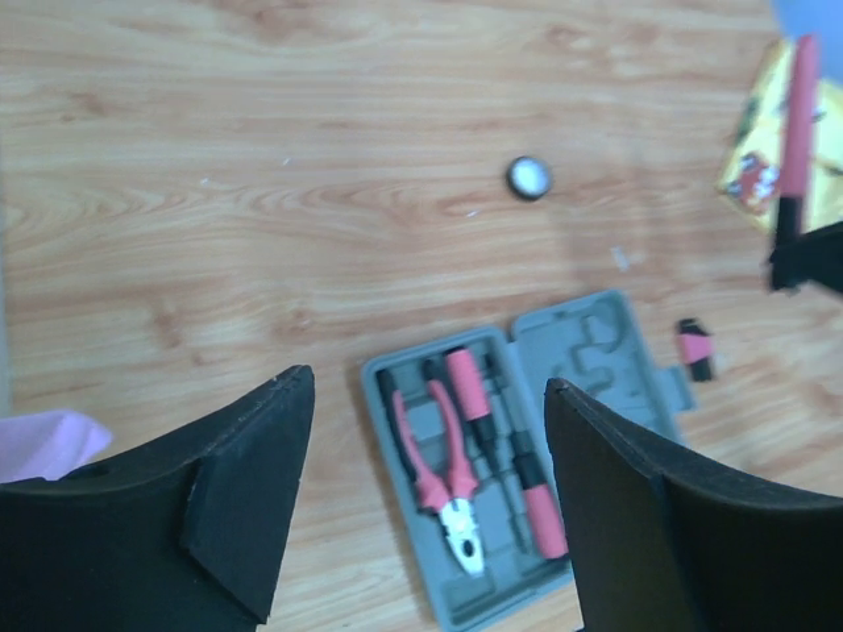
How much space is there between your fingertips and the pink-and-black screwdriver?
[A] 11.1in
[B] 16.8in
A
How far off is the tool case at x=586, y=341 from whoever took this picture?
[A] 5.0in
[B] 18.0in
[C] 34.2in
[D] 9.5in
B
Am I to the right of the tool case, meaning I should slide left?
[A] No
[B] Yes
A
